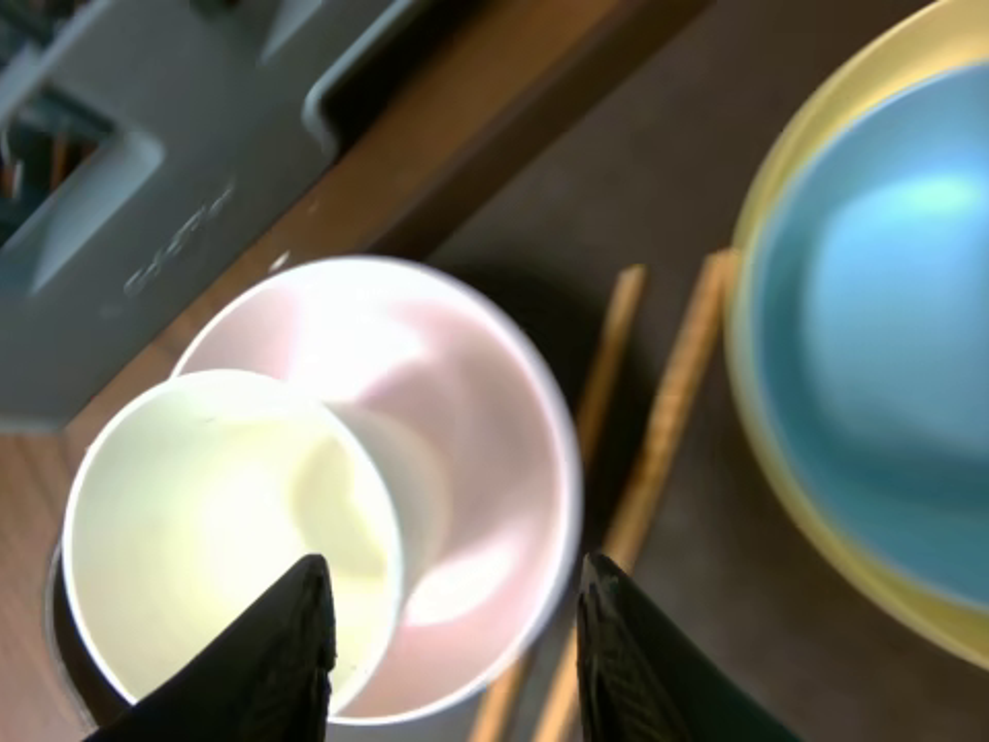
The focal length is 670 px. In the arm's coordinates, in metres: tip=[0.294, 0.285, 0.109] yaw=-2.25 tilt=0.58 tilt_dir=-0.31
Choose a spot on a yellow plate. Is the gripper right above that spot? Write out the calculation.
Yellow plate: pixel (963, 31)
Where the gripper would land: (522, 534)
Gap right in the picture ≈ 0.116 m
Gap up in the picture ≈ 0.131 m
Picture right, in the arm's axes = (cos(yaw), sin(yaw)) = (cos(-2.25), sin(-2.25)) = (-0.628, -0.778)
Picture up, in the arm's axes = (-sin(yaw), cos(yaw)) = (0.778, -0.628)
Move = gap right · picture right + gap up · picture up = 0.116 · (-0.628, -0.778) + 0.131 · (0.778, -0.628) = (0.029, -0.173) m
New position = tip + move = (0.294, 0.285) + (0.029, -0.173) = (0.323, 0.112) m
Length of the move = √(0.029² + (-0.173)²) = 0.175 m
Lined up (within 0.02 m)? 0.175 ≥ 0.02, so no
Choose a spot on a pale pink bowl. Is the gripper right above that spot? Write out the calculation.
Pale pink bowl: pixel (363, 328)
Where the gripper would land: (522, 534)
Gap right in the picture ≈ -0.047 m
Gap up in the picture ≈ 0.056 m
Picture right, in the arm's axes = (cos(yaw), sin(yaw)) = (cos(-2.25), sin(-2.25)) = (-0.628, -0.778)
Picture up, in the arm's axes = (-sin(yaw), cos(yaw)) = (0.778, -0.628)
Move = gap right · picture right + gap up · picture up = -0.047 · (-0.628, -0.778) + 0.056 · (0.778, -0.628) = (0.073, 0.001) m
New position = tip + move = (0.294, 0.285) + (0.073, 0.001) = (0.367, 0.286) m
Length of the move = √(0.073² + 0.001²) = 0.073 m
Lined up (within 0.02 m)? 0.073 ≥ 0.02, so no
